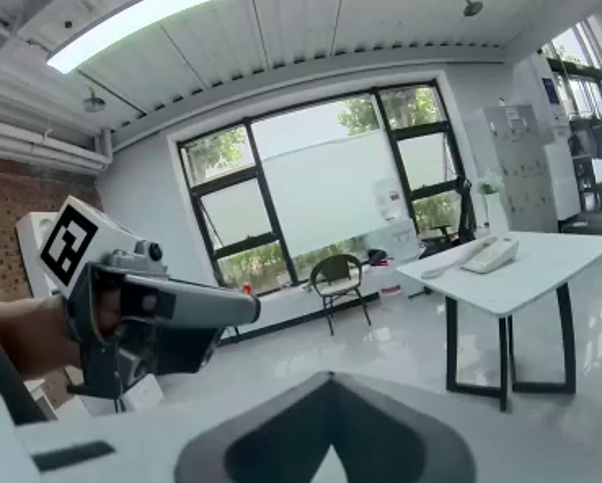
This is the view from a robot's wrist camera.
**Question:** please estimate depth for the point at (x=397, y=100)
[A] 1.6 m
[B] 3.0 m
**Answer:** B

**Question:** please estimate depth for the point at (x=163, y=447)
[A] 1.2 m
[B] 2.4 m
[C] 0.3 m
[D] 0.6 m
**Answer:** A

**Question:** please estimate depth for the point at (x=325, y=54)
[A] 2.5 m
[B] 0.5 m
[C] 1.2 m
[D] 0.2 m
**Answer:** A

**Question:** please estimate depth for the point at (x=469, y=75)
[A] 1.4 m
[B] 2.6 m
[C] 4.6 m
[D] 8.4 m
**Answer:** B

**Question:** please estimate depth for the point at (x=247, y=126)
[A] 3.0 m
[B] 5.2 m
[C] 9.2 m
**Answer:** A

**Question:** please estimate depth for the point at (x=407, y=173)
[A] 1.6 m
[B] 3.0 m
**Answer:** B

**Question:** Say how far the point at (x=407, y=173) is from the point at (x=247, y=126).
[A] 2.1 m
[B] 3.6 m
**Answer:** A

